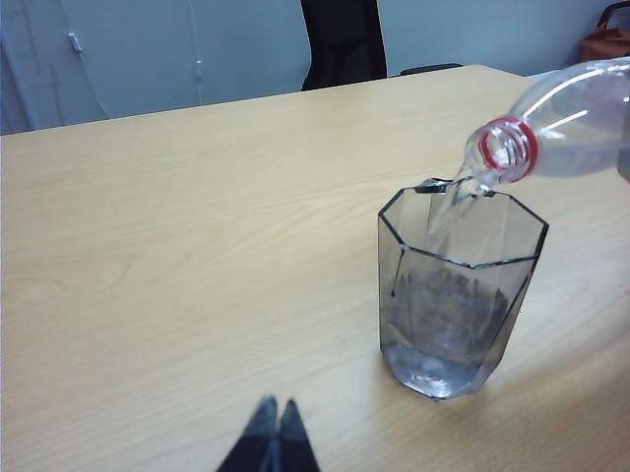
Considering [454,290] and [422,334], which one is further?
[422,334]

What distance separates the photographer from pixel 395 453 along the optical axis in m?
0.230

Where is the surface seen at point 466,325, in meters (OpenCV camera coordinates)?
(0.072, 0.045, 0.227)

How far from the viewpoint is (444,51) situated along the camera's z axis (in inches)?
83.96

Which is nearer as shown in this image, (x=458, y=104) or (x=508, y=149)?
(x=508, y=149)

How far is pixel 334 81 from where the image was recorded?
163.3cm

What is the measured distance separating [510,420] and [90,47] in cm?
179.9

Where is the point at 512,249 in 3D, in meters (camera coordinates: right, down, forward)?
(0.100, 0.006, 0.237)

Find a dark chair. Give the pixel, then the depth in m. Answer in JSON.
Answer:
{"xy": [343, 39], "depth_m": 1.480}

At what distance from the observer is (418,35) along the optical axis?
2037mm

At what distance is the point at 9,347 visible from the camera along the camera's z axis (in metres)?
0.290

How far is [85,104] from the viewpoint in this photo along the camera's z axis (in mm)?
1665

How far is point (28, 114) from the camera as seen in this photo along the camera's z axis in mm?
1593

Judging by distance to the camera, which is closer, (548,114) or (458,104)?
(548,114)

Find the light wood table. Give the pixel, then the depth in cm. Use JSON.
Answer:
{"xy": [148, 246], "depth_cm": 38.7}

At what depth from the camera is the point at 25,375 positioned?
0.273 meters

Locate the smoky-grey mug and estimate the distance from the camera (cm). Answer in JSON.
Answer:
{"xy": [458, 295], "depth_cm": 21.3}

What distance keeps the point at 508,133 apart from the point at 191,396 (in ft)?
0.735

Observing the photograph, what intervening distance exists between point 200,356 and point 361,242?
0.560 feet

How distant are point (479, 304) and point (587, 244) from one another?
0.231m
